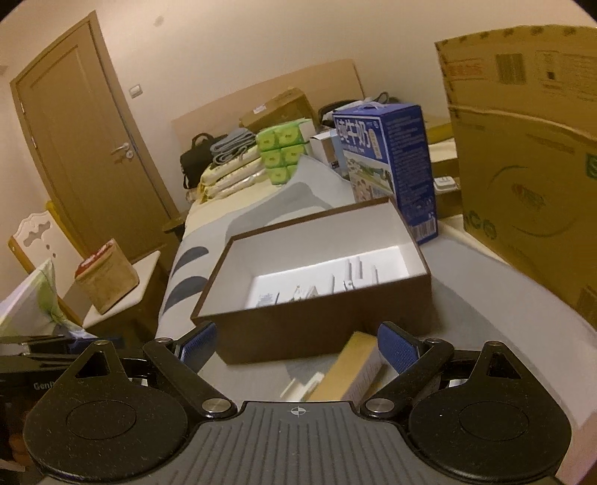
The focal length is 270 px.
- far object the brown box located at column 320, row 328 vs the bedside stand located at column 176, row 224: The bedside stand.
- depth to the door located at column 86, row 149: 56 in.
- foreground pick, the long yellowish box located at column 346, row 369 vs the spot at pixel column 298, row 388: The long yellowish box located at column 346, row 369.
- depth of the spot at pixel column 338, row 68: 62 in.
- the spot at pixel column 177, row 162 observed depth: 65 in.
- the long yellowish box located at column 346, row 369 → the door located at column 86, row 149 length: 82 in.
- the spot at pixel column 493, row 225 distance from viewpoint: 17 in.
